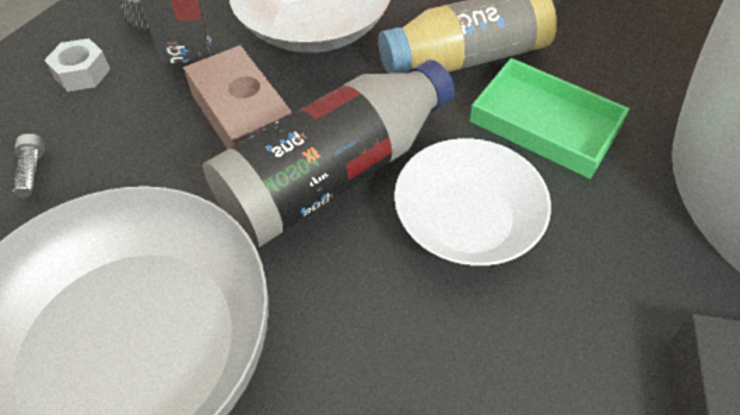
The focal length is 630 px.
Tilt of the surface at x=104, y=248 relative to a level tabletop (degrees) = 36
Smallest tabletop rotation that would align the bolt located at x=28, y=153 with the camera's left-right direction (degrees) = 77
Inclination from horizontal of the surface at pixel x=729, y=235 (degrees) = 81
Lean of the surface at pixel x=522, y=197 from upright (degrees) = 45
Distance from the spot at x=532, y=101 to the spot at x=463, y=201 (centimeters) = 10
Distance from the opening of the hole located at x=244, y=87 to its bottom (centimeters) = 1
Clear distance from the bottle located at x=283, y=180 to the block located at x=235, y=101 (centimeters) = 1
